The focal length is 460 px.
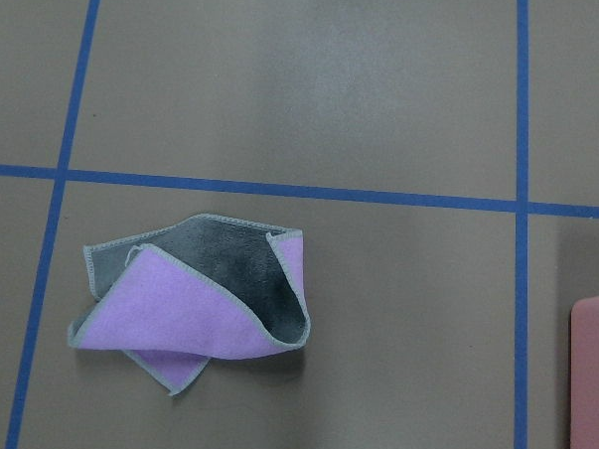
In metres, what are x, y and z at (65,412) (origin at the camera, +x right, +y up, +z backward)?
(-0.191, -0.153, -0.374)

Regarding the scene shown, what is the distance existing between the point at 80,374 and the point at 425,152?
0.34 m

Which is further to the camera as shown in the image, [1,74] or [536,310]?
[1,74]

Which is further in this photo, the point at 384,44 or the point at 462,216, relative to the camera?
the point at 384,44

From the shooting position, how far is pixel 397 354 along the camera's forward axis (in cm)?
37.2

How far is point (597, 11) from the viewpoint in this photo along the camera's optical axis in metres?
0.41

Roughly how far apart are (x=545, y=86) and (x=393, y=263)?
0.21 m

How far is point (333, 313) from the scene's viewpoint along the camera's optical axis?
1.245ft

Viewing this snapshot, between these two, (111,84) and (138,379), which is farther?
(111,84)

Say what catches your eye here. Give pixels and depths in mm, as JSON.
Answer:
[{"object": "crumpled purple-and-grey cloth", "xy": [196, 310], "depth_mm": 345}]

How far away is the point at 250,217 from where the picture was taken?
396 mm

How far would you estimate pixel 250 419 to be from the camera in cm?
36.8

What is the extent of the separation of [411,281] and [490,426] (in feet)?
0.41

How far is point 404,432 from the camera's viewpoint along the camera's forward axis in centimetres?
36.1

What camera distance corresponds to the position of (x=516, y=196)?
390mm

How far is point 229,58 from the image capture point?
0.42 metres

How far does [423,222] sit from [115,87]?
0.30m

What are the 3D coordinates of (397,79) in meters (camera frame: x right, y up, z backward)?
(0.088, 0.130, -0.412)
